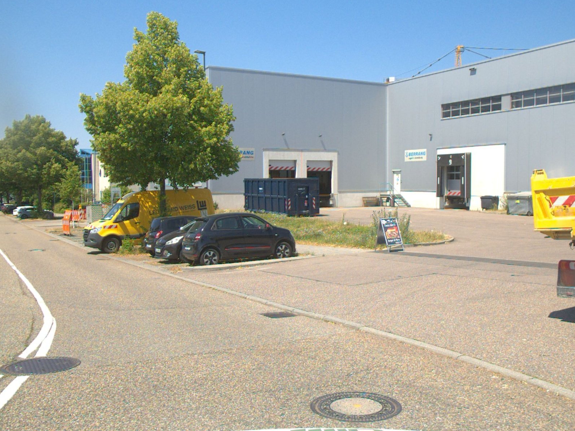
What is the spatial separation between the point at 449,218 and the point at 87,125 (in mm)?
20802

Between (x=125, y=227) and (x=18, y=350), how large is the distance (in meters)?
19.2

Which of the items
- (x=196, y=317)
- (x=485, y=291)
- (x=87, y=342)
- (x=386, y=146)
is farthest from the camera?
(x=386, y=146)

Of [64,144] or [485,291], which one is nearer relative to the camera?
[485,291]

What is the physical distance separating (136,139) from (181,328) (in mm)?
14920

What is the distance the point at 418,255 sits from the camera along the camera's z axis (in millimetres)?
16799

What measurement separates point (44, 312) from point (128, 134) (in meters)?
13.6

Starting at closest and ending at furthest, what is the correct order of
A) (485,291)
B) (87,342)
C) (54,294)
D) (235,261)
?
(87,342) → (485,291) → (54,294) → (235,261)

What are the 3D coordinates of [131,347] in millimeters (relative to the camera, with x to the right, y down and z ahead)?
(-1872, 1515, 7110)

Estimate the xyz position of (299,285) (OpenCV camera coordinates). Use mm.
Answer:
(271, 1445, 12636)

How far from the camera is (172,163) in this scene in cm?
2410

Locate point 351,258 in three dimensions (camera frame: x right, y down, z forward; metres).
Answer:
(1.88, 1.21, 17.31)

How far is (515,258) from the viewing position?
14.8m

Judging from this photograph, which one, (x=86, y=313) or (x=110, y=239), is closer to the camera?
(x=86, y=313)

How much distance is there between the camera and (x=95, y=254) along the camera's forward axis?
84.4ft

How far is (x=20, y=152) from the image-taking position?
6718cm

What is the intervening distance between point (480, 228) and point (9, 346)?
24354 millimetres

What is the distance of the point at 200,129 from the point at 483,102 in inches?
1365

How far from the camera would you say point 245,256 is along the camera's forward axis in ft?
60.1

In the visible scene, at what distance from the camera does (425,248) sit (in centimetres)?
1930

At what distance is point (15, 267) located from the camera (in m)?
19.5

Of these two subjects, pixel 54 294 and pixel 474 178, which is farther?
pixel 474 178

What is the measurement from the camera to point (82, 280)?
15.1m
